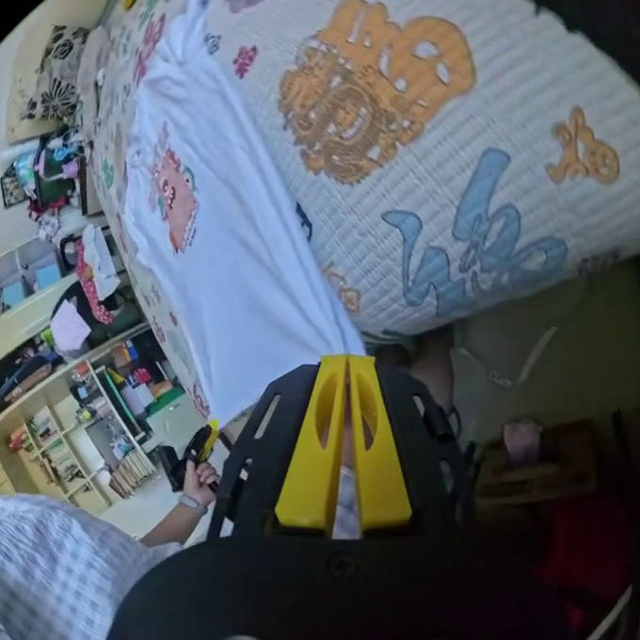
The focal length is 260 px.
Operator: Compute the depth of the surface at 169,499 in camera coordinates. Measure in metres. No need to be exact.
Robot: About 2.0 m.
Operator: Compute the depth of the surface at 124,351 in camera coordinates. Measure in metres. No need to be exact.
Robot: About 2.0 m.
Operator: Compute the depth of the surface at 107,360 in camera coordinates. Measure in metres. No need to be exact.
Robot: About 2.0 m.
Operator: Compute the depth of the surface at 134,434 in camera coordinates. Measure in metres. No need to be exact.
Robot: About 1.8 m.
Operator: Compute the depth of the surface at 191,292 in camera coordinates. Measure in metres. No need to be exact.
Robot: About 0.5 m.
Operator: Compute the depth of the surface at 186,164 in camera coordinates. Measure in metres. No need to be exact.
Robot: About 0.3 m.
